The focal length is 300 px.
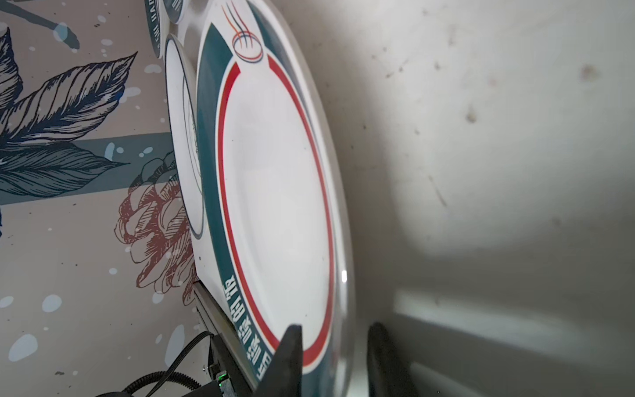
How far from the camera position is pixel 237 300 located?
0.683 ft

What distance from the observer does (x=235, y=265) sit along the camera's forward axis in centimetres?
20.7

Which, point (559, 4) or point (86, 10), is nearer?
point (559, 4)

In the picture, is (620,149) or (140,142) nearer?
(620,149)

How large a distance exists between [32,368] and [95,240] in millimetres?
182

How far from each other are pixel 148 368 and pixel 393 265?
62.9 centimetres

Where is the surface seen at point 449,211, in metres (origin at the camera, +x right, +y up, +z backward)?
(0.029, -0.002, -0.064)

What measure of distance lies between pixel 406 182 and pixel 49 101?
24.91 inches

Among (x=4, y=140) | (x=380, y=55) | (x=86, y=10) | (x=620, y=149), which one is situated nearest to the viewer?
(x=620, y=149)

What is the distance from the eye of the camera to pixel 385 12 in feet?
0.210

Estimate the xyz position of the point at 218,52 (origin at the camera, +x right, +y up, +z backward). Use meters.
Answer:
(-0.050, 0.070, -0.150)

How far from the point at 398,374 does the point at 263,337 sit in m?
0.122

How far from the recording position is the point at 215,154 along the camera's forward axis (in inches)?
7.81

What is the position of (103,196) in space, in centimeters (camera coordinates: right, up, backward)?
(-36.1, 0.7, -52.8)

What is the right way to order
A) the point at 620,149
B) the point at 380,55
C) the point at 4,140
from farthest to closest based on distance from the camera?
the point at 4,140, the point at 380,55, the point at 620,149

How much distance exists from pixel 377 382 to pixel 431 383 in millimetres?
16

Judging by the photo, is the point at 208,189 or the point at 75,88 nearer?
the point at 208,189

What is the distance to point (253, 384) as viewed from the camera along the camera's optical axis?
0.282 metres

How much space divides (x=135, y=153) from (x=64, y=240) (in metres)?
0.164

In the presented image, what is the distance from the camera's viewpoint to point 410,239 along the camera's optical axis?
0.077 m

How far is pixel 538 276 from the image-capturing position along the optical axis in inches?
2.04

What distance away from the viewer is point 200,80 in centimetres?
18.1

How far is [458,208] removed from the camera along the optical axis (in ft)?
0.203
